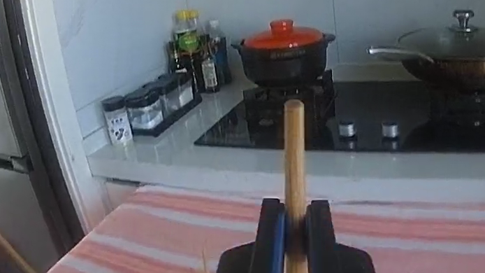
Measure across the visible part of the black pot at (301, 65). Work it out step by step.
True span ≈ 19.6 cm
Edges: (242, 65), (325, 59)
Apparent span = √((325 − 242)² + (65 − 59)²) = 83 px
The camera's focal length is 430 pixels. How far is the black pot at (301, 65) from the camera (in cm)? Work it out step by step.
Distance = focal length × true span ÷ apparent span = 430 × 19.6 ÷ 83 = 101.5 cm
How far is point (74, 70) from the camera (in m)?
0.876
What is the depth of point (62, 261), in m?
0.621
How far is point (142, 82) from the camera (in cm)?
112.6
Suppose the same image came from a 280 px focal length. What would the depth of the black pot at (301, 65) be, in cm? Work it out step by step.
Distance = focal length × true span ÷ apparent span = 280 × 19.6 ÷ 83 = 66.1 cm
